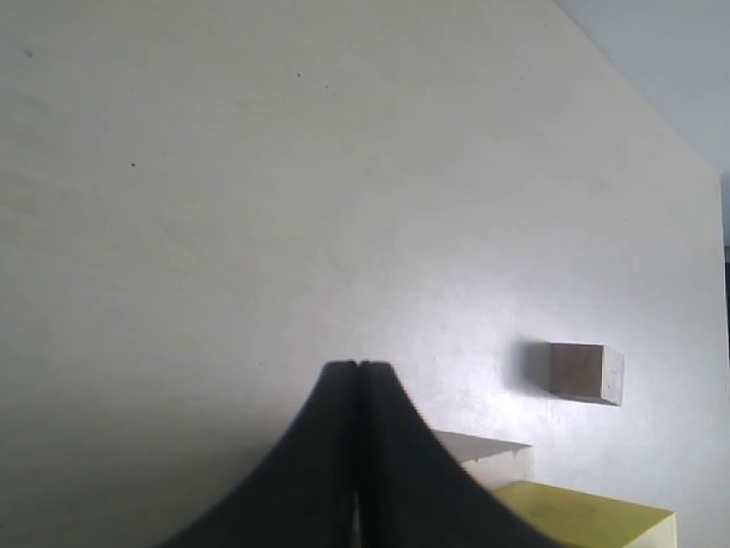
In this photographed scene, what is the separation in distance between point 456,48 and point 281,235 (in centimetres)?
20.8

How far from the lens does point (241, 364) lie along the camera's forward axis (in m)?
0.25

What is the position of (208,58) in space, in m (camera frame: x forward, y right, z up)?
(0.246, -0.066, 0.092)

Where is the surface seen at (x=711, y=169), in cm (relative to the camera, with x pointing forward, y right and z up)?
(88.3, 51.3, 15.6)

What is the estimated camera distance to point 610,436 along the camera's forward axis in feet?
1.78

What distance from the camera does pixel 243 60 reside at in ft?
0.85

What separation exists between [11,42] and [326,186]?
0.477ft

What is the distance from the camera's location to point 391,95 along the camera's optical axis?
0.34 m

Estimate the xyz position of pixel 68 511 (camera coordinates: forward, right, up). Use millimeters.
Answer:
(198, -97, -78)

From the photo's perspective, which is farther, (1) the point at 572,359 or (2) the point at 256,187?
(1) the point at 572,359

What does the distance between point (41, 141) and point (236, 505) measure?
0.566 feet

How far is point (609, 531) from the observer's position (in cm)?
19.6

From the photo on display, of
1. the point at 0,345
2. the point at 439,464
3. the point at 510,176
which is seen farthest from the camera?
the point at 510,176

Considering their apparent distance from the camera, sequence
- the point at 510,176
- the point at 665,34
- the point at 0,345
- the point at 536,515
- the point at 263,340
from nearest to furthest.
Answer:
the point at 0,345, the point at 536,515, the point at 263,340, the point at 510,176, the point at 665,34

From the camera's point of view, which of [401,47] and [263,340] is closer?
[263,340]

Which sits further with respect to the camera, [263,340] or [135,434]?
[263,340]

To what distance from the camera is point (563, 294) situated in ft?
1.61

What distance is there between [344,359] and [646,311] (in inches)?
18.12

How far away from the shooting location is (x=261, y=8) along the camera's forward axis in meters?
0.27

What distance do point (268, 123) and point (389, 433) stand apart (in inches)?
8.21

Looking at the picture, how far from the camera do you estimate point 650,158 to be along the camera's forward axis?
0.69 metres

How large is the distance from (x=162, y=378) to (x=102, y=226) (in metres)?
0.06

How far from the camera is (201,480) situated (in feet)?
0.77
